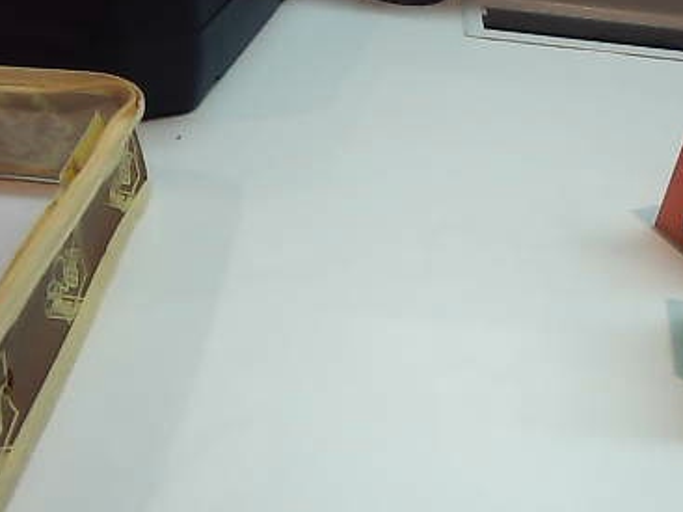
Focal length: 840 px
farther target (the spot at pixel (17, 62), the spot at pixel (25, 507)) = The spot at pixel (17, 62)
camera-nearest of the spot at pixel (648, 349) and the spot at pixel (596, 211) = The spot at pixel (648, 349)
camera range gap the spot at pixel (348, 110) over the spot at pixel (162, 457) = 218 millimetres
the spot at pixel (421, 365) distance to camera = 309 millimetres
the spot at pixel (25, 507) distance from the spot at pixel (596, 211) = 288 millimetres
